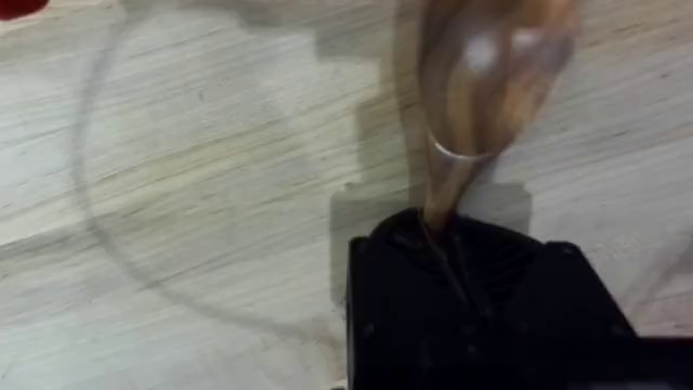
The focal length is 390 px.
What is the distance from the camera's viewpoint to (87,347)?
0.225m

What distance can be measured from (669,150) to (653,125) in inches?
0.66

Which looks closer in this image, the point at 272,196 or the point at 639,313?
the point at 272,196

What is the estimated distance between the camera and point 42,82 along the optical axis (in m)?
0.187

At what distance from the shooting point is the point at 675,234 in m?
0.214

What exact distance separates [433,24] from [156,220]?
169 mm

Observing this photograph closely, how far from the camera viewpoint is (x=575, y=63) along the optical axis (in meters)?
0.189

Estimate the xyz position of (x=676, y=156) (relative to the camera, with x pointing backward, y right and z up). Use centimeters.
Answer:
(-20.2, 17.1, 2.2)

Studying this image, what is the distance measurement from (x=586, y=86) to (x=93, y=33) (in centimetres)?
23.5

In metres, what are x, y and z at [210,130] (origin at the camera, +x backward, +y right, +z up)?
(-0.194, -0.065, 0.034)

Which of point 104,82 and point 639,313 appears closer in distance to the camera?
point 104,82

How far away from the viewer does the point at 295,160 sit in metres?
0.199

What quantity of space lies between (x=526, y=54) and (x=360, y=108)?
7.7cm

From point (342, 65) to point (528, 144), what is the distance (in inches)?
3.99

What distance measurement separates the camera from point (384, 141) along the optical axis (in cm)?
19.7

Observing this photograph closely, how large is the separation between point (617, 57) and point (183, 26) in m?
0.206

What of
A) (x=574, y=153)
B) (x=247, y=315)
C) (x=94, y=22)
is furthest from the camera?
(x=247, y=315)

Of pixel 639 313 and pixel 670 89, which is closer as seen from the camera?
pixel 670 89

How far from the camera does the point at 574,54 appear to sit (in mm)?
188

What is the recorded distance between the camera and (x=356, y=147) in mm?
198

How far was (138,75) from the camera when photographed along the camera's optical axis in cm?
18.7

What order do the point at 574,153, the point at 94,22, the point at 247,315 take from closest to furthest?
the point at 94,22 < the point at 574,153 < the point at 247,315

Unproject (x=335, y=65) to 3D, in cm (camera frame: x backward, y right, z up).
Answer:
(-18.7, -0.4, 6.3)
